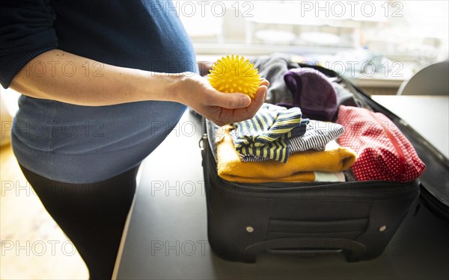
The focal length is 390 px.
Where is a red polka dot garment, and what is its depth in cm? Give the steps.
Pixel: (378, 146)
Edges: (339, 110), (414, 179)
Size in the image = √((414 - 339)² + (179 - 110)²) = 102 px
Physical size ≈ 19.4 cm
Depth = focal length · physical size / size in the image = 390 · 19.4 / 102 = 74.2 cm
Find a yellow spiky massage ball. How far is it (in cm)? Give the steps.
Pixel: (234, 75)
Edges: (209, 70), (260, 82)
Size in the image = √((260 - 209)² + (82 - 70)²) = 52 px
Physical size ≈ 8.2 cm
Depth = focal length · physical size / size in the image = 390 · 8.2 / 52 = 61.5 cm
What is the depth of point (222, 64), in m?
0.621
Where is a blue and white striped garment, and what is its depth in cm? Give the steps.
Pixel: (306, 140)
Edges: (242, 160), (343, 127)
Size in the image = √((343 - 242)² + (160 - 127)²) = 106 px
Physical size ≈ 19.7 cm
Depth = focal length · physical size / size in the image = 390 · 19.7 / 106 = 72.5 cm
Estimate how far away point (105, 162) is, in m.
0.715
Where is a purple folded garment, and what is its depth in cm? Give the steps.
Pixel: (311, 93)
Edges: (289, 69), (334, 117)
Size in the image = √((334 - 289)² + (117 - 69)²) = 66 px
Physical size ≈ 15.0 cm
Depth = focal length · physical size / size in the image = 390 · 15.0 / 66 = 88.6 cm
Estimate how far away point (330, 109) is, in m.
0.883
